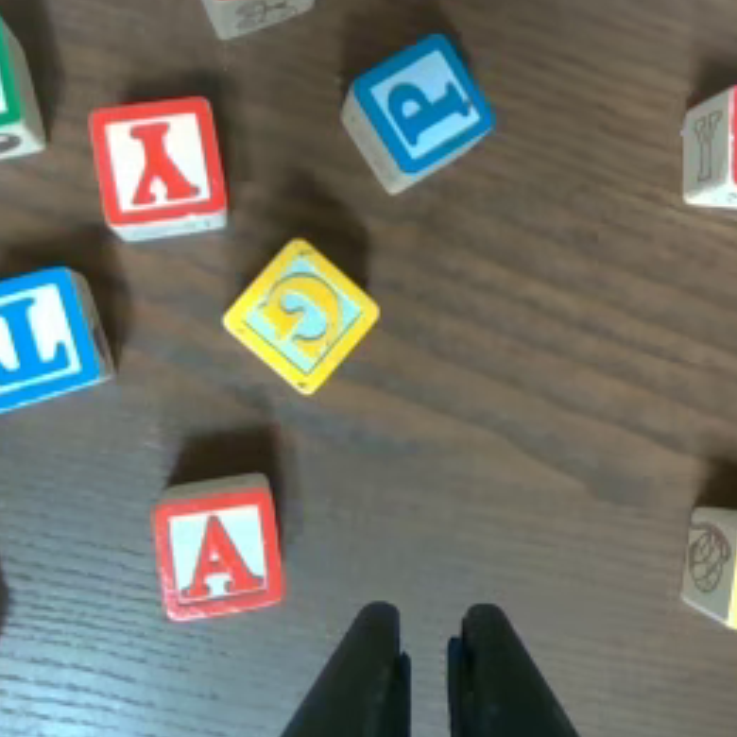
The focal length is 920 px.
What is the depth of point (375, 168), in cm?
26.6
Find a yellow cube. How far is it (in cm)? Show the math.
Position in the image: (299, 318)
Opposite edges: (264, 359), (341, 272)
Size in the image = √((341 - 264)² + (359 - 272)²) = 116 px
Actual size ≈ 3.0 cm
Depth = focal length × actual size / size in the image = 920 × 3.0 / 116 = 23.8 cm
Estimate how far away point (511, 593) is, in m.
0.278
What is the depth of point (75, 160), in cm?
25.7
